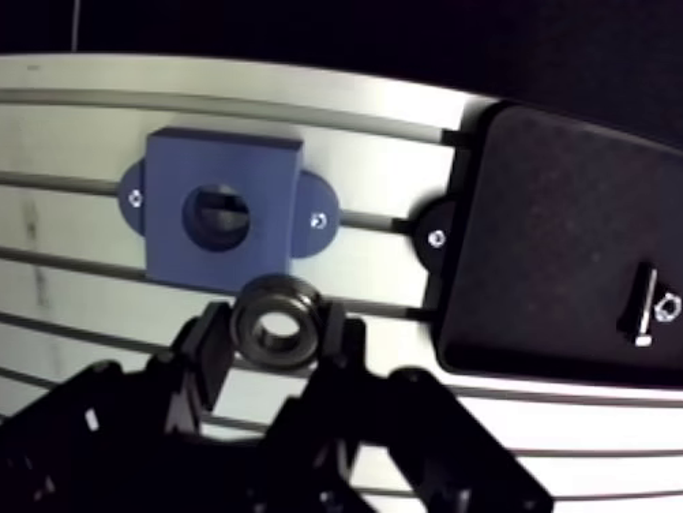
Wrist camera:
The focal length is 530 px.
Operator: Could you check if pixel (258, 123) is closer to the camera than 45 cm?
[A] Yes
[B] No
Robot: [A]
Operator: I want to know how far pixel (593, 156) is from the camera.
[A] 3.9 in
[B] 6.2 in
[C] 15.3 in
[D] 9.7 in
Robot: [D]
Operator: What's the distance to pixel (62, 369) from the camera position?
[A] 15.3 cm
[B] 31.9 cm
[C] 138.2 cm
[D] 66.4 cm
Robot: [B]
